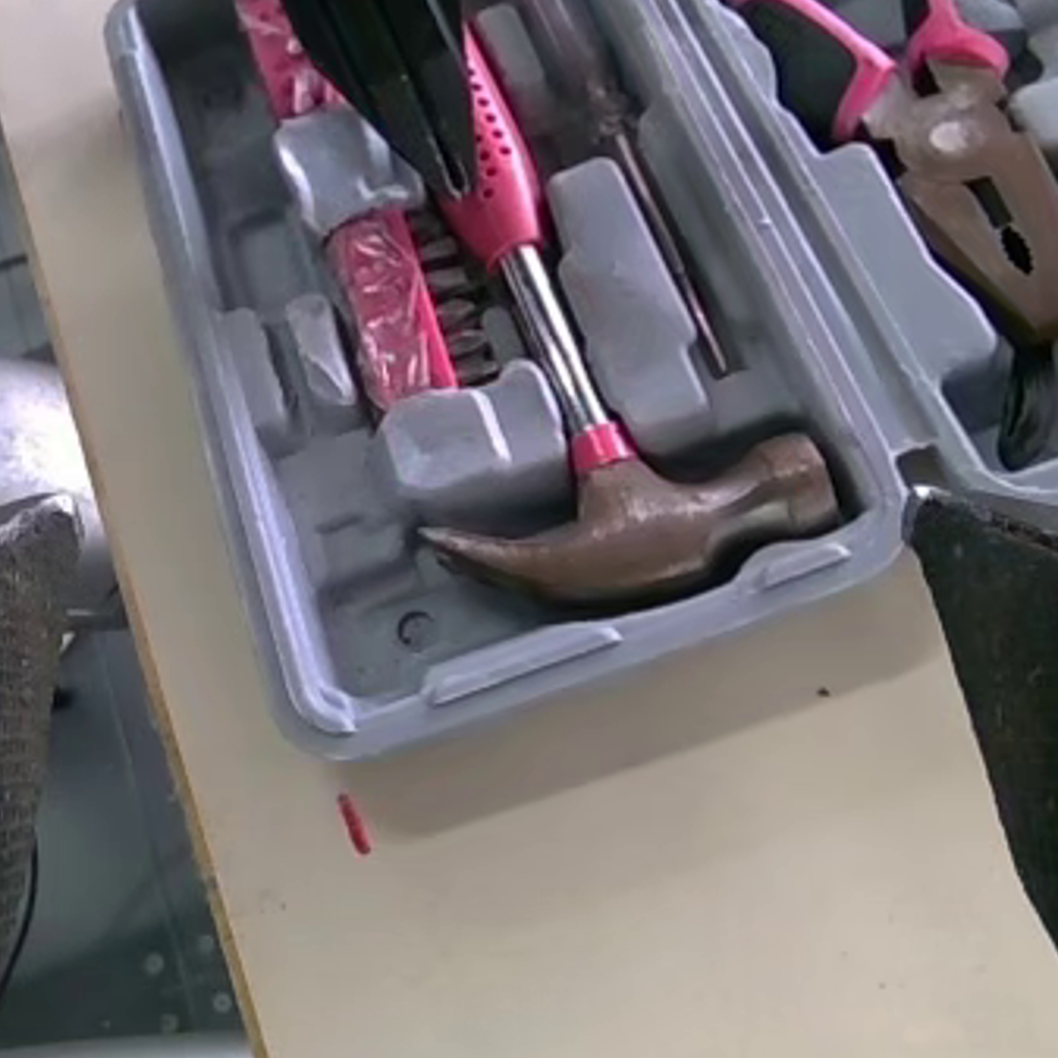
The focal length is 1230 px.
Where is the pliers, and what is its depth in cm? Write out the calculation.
Pixel: (984, 193)
Endpoints: (795, 112), (1009, 1)
Apparent size = √((1009 − 795)² + (112 − 1)²) = 241 px
Real size ≈ 4.9 cm
Depth = focal length × real size ÷ apparent size = 1230 × 4.9 ÷ 241 = 25.0 cm
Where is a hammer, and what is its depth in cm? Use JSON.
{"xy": [648, 538], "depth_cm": 22.2}
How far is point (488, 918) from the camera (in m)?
0.223
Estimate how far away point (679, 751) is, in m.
0.225
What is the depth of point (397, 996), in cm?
22.2
